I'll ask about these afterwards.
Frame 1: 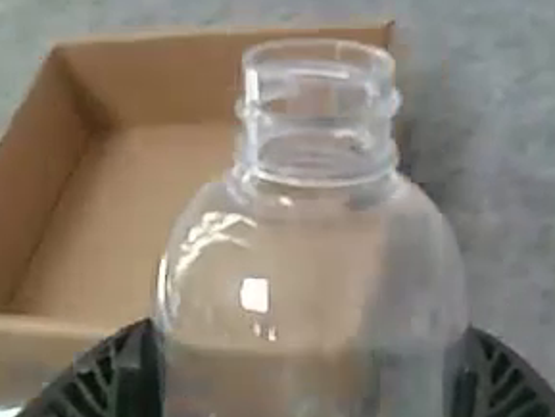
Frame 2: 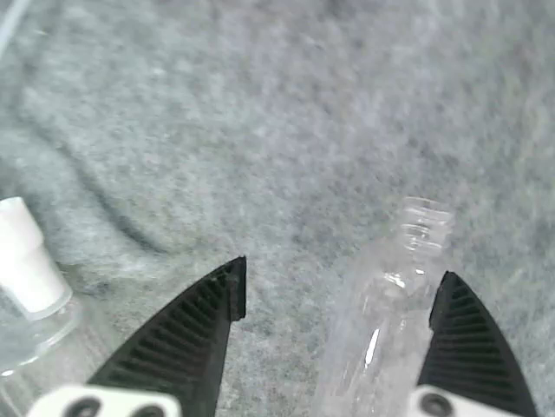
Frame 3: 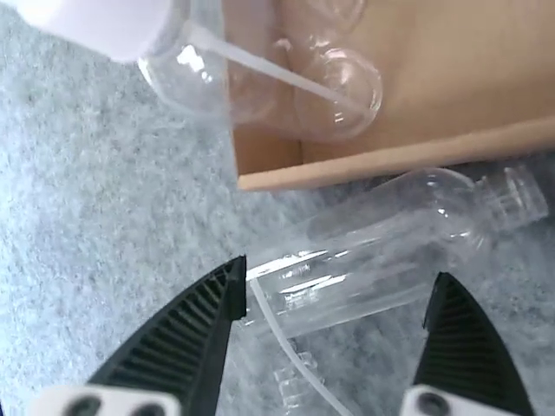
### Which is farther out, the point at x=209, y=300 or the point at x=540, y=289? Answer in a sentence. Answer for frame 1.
Looking at the point at x=209, y=300 and the point at x=540, y=289, the one further back is the point at x=540, y=289.

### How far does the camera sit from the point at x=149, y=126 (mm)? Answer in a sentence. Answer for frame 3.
From the look of it, the point at x=149, y=126 is 262mm from the camera.

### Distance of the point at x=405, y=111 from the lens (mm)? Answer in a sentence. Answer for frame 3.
From the look of it, the point at x=405, y=111 is 180mm from the camera.

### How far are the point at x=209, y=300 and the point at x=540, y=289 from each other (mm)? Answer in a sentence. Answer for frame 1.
The straight-line distance between the point at x=209, y=300 and the point at x=540, y=289 is 212mm.

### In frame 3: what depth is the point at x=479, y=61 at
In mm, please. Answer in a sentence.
Measured from the camera, the point at x=479, y=61 is 165mm away.

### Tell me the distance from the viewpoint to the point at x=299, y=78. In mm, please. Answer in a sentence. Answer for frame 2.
The camera is separated from the point at x=299, y=78 by 139mm.

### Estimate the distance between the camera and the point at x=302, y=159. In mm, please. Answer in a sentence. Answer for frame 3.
The point at x=302, y=159 appears at a camera distance of 203mm.

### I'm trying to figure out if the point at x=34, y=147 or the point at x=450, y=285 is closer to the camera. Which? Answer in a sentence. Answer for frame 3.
Comparing how far the point at x=34, y=147 and the point at x=450, y=285 are from the camera, the nearer is the point at x=450, y=285.

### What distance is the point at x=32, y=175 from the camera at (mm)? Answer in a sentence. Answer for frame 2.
The distance between the lens and the point at x=32, y=175 is 144mm.

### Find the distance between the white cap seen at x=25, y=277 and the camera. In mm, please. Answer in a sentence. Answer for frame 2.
Looking through the camera, the white cap seen at x=25, y=277 is about 148mm away.

